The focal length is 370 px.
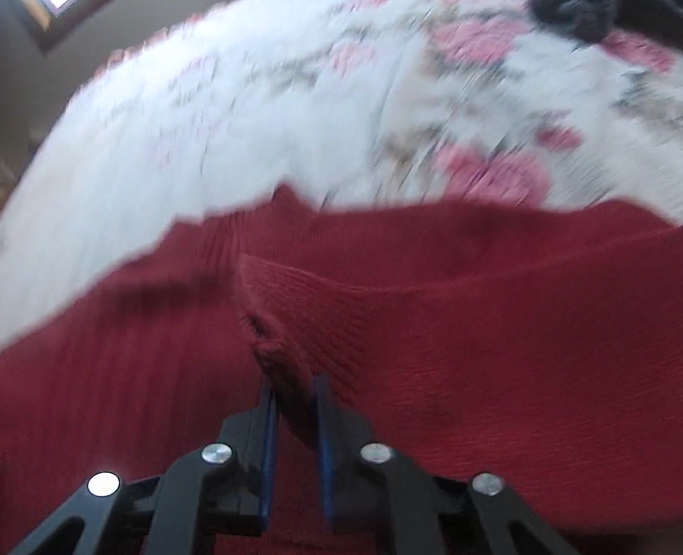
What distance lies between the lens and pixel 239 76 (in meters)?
0.487

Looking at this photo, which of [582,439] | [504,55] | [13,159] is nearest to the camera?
[582,439]

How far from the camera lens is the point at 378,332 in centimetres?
14.9

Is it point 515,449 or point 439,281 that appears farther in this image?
point 439,281

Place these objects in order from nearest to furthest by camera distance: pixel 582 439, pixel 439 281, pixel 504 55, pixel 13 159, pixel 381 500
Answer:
pixel 381 500, pixel 582 439, pixel 439 281, pixel 504 55, pixel 13 159

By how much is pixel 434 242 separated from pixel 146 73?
1.006 m

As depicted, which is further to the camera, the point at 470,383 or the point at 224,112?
the point at 224,112

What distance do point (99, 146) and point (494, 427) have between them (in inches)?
30.19

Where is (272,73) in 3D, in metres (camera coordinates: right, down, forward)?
(-0.087, -0.283, 0.439)

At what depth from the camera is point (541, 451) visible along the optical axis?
0.343ft

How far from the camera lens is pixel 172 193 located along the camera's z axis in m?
0.335

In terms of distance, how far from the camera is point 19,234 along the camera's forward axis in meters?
0.496

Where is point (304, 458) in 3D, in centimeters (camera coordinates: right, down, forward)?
(-1.4, 7.3, 13.5)

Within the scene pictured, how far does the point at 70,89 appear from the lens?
1530 mm

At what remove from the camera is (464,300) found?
0.480ft

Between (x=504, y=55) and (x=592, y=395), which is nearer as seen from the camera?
(x=592, y=395)

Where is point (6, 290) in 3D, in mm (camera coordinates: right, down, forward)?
(-493, 11, 370)

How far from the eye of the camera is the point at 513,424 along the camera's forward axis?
11.4cm

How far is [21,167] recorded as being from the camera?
5.900ft

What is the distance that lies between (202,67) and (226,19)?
0.391m

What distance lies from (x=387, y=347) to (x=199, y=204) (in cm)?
22.9

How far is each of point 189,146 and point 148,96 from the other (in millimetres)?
403

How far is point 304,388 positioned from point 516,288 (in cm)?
9.7
